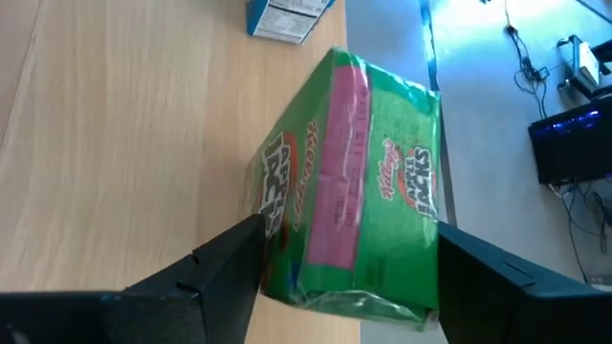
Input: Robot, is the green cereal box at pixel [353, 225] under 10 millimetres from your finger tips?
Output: nope
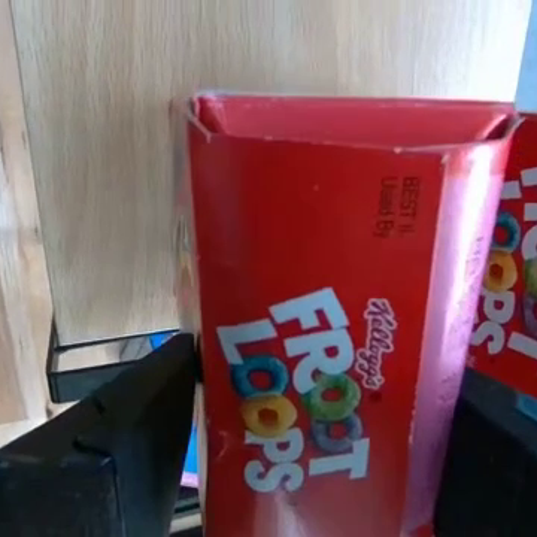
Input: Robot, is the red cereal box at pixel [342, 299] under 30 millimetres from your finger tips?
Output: nope
